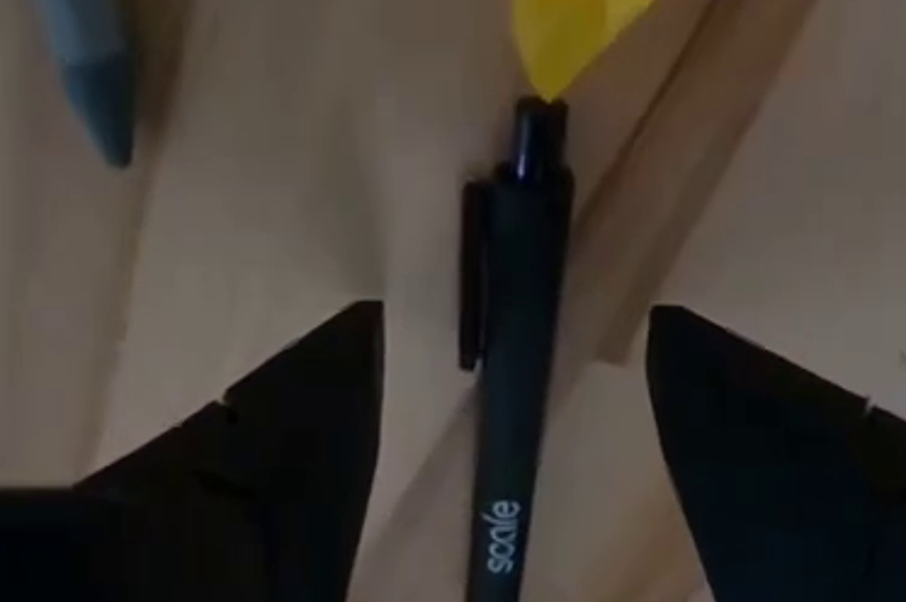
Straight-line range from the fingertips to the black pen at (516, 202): 2.3 cm.
